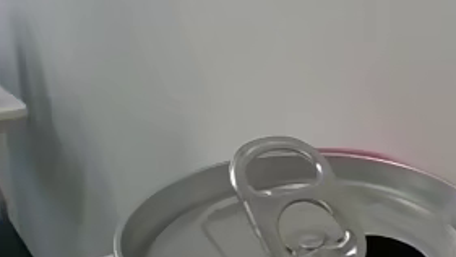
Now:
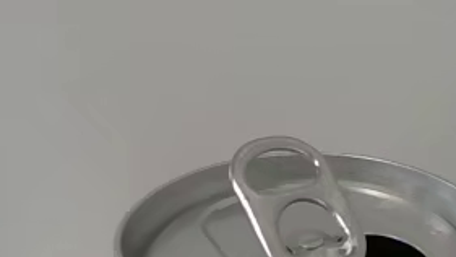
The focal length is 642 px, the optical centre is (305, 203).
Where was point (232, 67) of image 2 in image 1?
out of view
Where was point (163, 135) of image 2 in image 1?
[397, 54]
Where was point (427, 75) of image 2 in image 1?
out of view
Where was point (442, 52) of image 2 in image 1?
out of view
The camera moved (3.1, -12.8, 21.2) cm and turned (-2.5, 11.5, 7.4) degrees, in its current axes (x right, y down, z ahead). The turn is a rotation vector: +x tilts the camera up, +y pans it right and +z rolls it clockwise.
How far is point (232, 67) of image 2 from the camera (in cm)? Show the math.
Same point in image 1: out of view, so can't triangulate
Estimated depth ≈ 31.9 cm
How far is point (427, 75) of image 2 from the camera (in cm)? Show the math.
Same point in image 1: out of view, so can't triangulate
Estimated depth ≈ 24.3 cm
